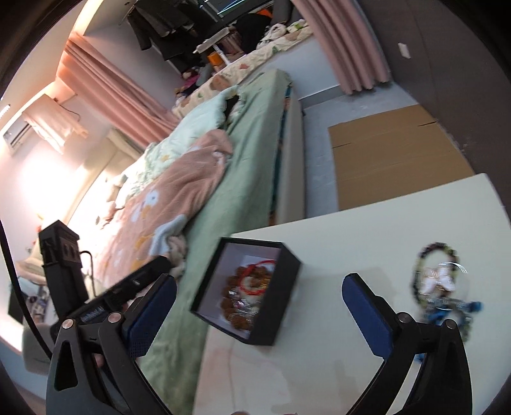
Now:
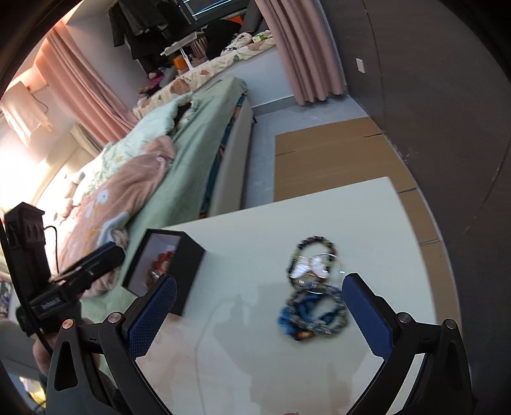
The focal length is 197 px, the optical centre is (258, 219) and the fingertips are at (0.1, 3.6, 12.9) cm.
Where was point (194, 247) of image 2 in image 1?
[291, 260]
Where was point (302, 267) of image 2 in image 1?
[430, 281]
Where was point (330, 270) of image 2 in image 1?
[454, 282]
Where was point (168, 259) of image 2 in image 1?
[252, 275]
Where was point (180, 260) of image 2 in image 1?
[280, 278]
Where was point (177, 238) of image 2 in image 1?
[275, 250]
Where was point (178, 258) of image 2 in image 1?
[277, 275]
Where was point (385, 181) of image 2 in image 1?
[483, 179]
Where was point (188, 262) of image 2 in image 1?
[286, 279]
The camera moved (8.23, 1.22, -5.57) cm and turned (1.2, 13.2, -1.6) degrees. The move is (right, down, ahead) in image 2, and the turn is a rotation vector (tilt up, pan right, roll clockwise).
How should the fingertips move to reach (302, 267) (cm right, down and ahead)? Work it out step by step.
Match in image 1: (430, 281)
Lens distortion: too large to triangulate
Estimated depth ≈ 22.0 cm
Right of the camera ≈ 5.1 cm
Down from the camera ≈ 5.6 cm
Offset = (right, down, depth) - fingertips = (5.1, 5.6, 22.0) - (0.1, 3.6, 12.9) = (5.0, 2.0, 9.1) cm
If I closed now, would that point be between the fingertips? no
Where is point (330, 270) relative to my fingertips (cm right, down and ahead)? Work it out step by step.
Match in image 1: (454, 282)
Lens distortion: too large to triangulate
Estimated depth ≈ 21.3 cm
Right of the camera ≈ 8.3 cm
Down from the camera ≈ 5.9 cm
Offset = (right, down, depth) - fingertips = (8.3, 5.9, 21.3) - (0.1, 3.6, 12.9) = (8.2, 2.3, 8.4) cm
If I closed now, would that point be between the fingertips? no
